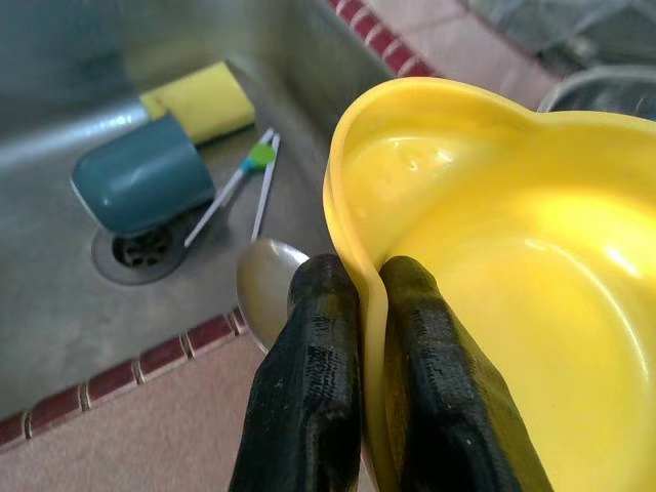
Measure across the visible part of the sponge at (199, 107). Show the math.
Physical size ≈ 6.5 cm
Edges: (186, 77), (212, 138)
Apparent size = √((212 - 186)² + (138 - 77)²) = 66 px
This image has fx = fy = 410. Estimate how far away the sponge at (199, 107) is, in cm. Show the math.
Distance from the camera = focal length · physical size / apparent size = 410 · 6.5 / 66 = 40.4 cm
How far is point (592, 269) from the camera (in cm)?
13.0
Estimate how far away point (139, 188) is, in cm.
31.7
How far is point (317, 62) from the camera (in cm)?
34.4
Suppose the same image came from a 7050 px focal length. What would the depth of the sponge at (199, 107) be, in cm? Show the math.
Distance from the camera = focal length · physical size / apparent size = 7050 · 6.5 / 66 = 694.3 cm
